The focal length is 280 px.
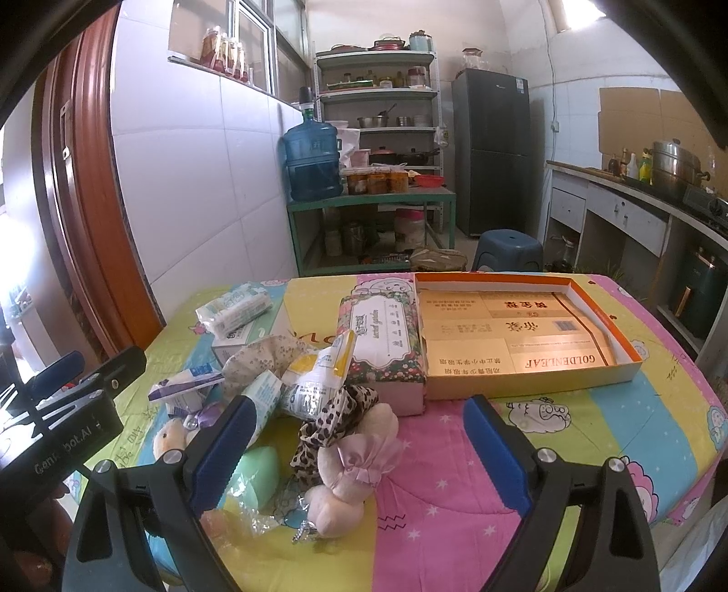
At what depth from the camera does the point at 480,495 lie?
179mm

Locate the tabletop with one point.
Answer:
[590,432]

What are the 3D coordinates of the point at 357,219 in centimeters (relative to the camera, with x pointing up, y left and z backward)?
(75.5, 2.2, -206.3)

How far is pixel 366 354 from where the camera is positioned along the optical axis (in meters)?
0.252

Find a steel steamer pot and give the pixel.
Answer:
(675, 168)

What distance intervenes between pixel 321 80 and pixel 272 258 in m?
2.009

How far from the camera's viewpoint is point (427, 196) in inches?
47.80

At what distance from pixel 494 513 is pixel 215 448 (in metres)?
0.210

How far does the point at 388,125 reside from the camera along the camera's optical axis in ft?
6.863

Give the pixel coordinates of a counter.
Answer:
(637, 199)

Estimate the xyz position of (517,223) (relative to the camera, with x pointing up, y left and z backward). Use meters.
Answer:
(0.845, -1.399, -2.119)

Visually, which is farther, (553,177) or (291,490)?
(553,177)

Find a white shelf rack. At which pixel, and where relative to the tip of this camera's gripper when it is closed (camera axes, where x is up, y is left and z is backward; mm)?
(377, 97), offset (1957, -144, -1751)

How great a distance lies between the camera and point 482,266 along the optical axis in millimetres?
1227

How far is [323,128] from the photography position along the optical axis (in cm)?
110.0

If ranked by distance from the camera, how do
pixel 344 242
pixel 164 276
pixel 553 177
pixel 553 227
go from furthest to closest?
pixel 344 242
pixel 553 227
pixel 553 177
pixel 164 276

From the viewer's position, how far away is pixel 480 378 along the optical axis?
0.802 ft

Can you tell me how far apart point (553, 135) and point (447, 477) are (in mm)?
2574

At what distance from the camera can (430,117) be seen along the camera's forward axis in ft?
6.668

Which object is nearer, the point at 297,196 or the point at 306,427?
the point at 306,427

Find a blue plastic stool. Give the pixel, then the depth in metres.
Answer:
[510,248], 1.029 metres

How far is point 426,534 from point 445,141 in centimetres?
242.0

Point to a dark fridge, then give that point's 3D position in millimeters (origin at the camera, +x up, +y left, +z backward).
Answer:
(493, 153), at (1320, -1071, -1779)
